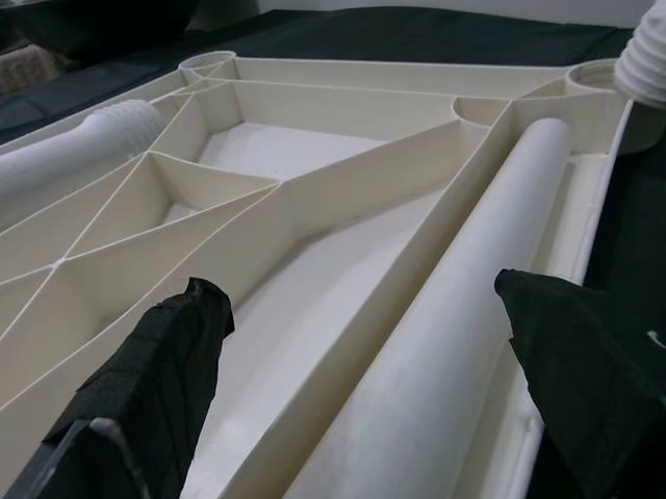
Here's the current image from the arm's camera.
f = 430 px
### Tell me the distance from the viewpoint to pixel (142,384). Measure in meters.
0.062 m

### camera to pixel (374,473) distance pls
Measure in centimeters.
9.4 cm

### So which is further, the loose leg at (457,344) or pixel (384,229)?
pixel (384,229)

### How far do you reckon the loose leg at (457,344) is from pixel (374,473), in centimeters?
4.2 cm

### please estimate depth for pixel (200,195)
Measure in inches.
9.5 in

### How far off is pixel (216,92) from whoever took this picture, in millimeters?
330 mm

